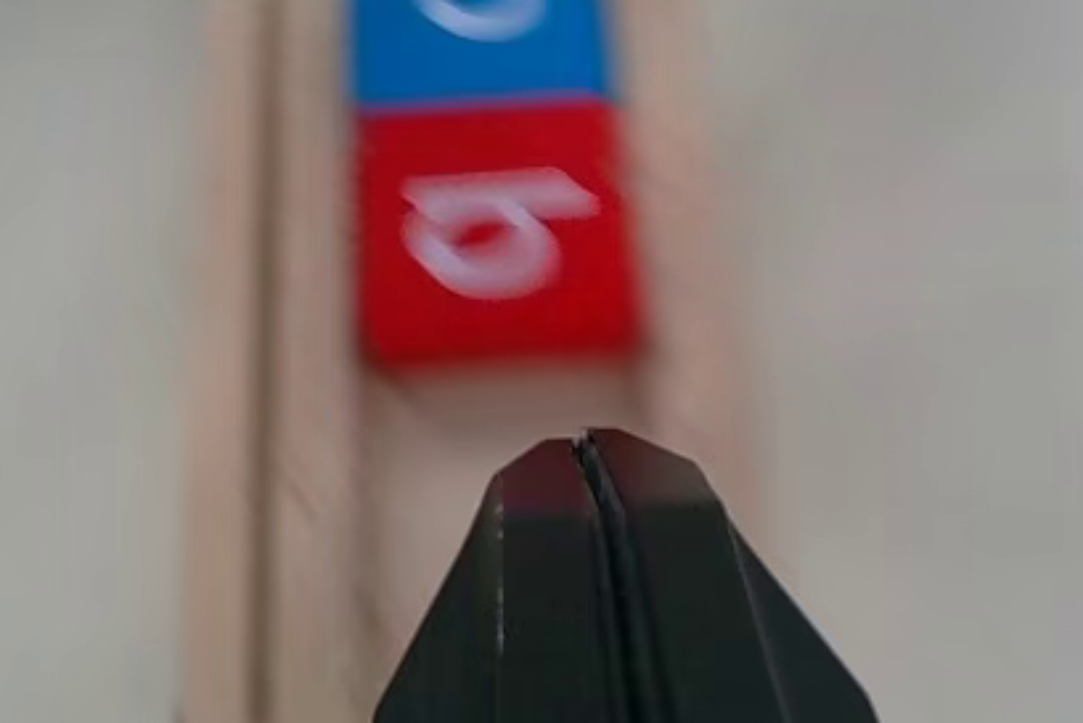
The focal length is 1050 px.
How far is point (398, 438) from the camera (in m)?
0.11
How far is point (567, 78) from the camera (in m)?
0.12
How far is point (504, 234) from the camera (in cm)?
11.2
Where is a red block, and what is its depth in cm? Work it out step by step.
Pixel: (496, 252)
Endpoints: (361, 240), (626, 227)
Size in the image = √((626 − 361)² + (240 − 227)²) = 265 px
Real size ≈ 2.8 cm
Distance = focal length × real size ÷ size in the image = 1050 × 2.8 ÷ 265 = 11.1 cm
